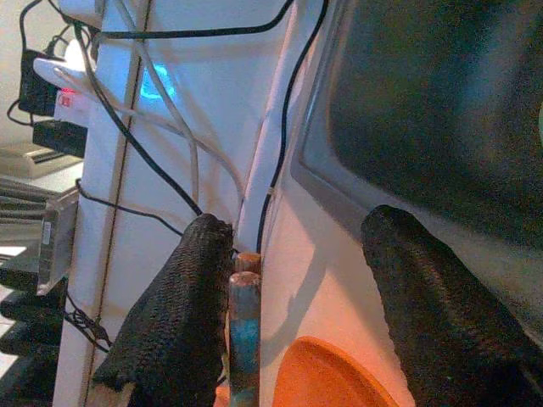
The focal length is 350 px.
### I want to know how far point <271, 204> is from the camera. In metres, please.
0.448

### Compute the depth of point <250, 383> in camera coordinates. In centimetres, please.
9.5

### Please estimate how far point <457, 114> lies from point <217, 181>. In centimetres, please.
28.4

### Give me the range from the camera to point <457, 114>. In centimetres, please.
34.0

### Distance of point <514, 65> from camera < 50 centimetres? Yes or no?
Yes

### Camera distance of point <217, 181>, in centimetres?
44.7

